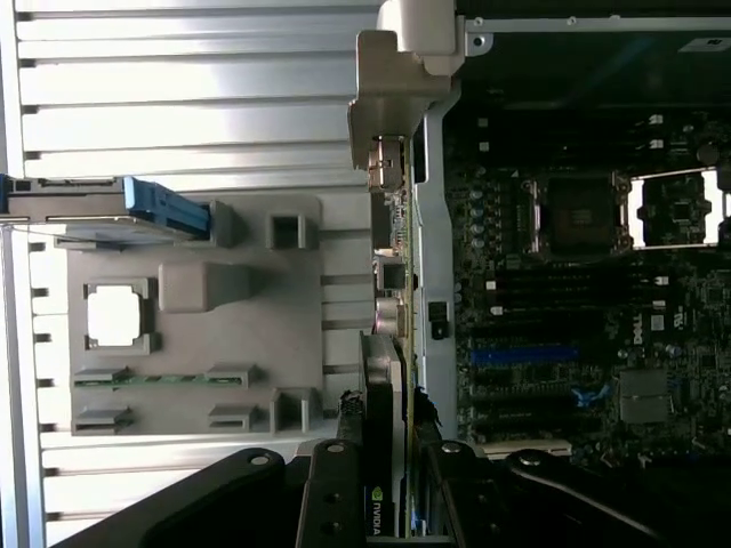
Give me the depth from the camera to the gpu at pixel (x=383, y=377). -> It's about 14.0 centimeters away.
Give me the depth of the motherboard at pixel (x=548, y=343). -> It's about 38.8 centimeters away.
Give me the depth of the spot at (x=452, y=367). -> It's about 23.3 centimeters away.
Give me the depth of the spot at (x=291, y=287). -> It's about 39.7 centimeters away.
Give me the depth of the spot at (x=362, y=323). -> It's about 40.2 centimeters away.
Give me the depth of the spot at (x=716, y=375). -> It's about 39.5 centimeters away.
